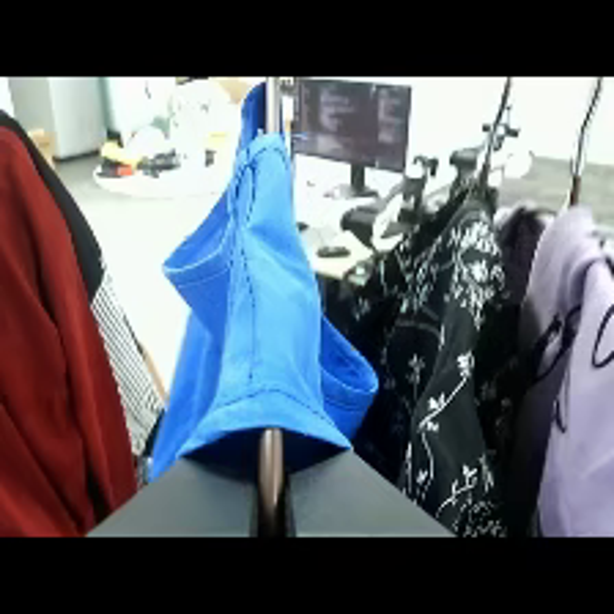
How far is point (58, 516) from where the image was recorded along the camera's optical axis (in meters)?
0.721

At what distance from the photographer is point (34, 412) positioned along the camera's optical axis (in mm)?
715

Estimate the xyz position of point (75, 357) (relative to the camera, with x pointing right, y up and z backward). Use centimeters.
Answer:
(-22.9, -2.0, -75.2)

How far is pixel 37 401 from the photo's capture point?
719 mm

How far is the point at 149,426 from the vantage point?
41.37 inches

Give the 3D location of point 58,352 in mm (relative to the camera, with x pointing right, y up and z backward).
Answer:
(-242, -14, -732)

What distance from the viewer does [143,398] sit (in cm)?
105.1

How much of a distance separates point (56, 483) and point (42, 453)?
43 millimetres

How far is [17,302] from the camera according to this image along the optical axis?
700 mm

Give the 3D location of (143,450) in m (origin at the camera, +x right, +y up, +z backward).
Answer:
(-0.203, -0.182, -1.038)

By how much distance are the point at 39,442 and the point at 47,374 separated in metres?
0.078

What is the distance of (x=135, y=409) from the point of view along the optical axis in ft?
3.403

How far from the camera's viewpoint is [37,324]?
2.334 feet

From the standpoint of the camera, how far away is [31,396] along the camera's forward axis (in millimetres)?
714
